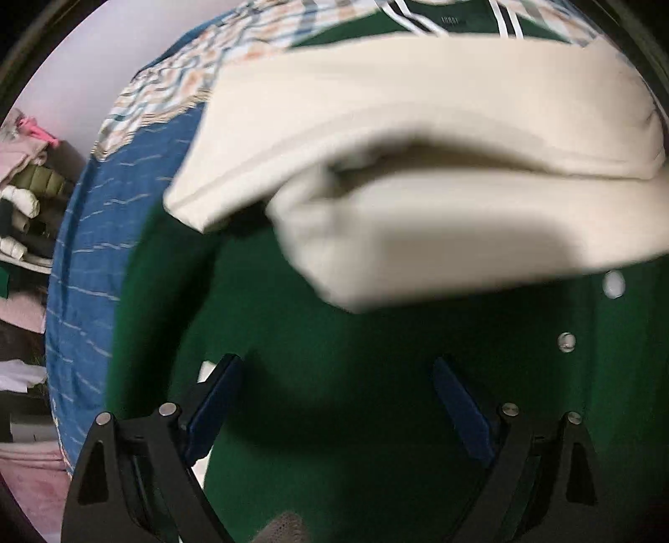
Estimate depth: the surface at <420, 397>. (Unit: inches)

It's 4.2 inches away.

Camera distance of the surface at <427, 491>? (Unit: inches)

3.5 inches from the camera.

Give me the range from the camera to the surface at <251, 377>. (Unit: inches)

I'd say 4.7 inches.

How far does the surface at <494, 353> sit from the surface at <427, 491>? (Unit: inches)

It's about 3.0 inches.

